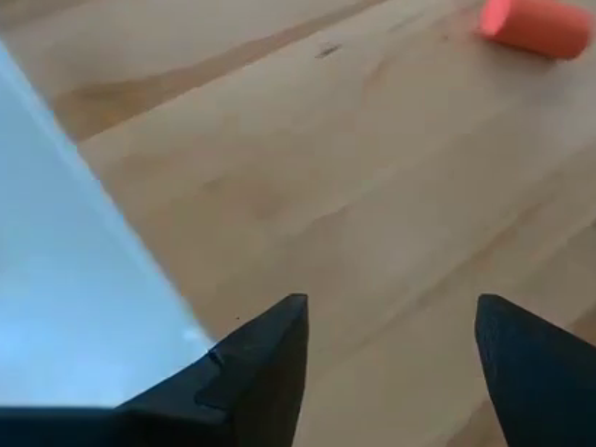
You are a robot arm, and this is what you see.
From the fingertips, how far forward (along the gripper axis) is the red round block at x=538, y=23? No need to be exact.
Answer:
approximately 21 centimetres
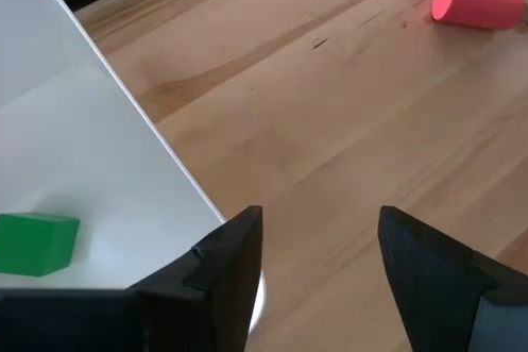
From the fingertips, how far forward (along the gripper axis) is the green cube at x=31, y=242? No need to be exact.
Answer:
approximately 6 centimetres
